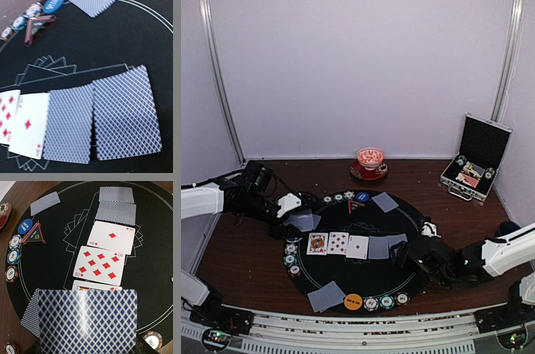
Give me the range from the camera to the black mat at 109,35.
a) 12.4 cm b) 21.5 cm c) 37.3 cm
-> b) 21.5 cm
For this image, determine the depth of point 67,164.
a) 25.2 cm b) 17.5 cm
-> b) 17.5 cm
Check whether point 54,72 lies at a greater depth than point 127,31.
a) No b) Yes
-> b) Yes
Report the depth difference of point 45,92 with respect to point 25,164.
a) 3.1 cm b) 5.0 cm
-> a) 3.1 cm
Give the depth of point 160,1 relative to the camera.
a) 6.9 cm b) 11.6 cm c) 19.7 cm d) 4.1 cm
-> c) 19.7 cm
